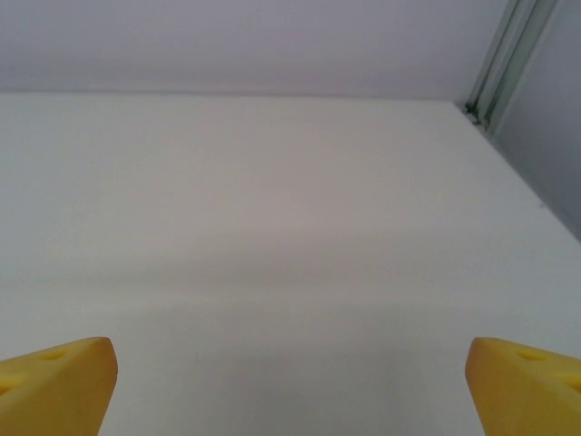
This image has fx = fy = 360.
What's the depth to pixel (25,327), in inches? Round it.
7 inches.
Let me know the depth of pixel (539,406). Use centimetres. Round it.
7 centimetres.
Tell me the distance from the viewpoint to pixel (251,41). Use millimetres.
420 millimetres.
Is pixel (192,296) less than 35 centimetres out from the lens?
Yes.
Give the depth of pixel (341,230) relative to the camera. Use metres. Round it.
0.26 metres.
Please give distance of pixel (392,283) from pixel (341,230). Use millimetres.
54 millimetres.
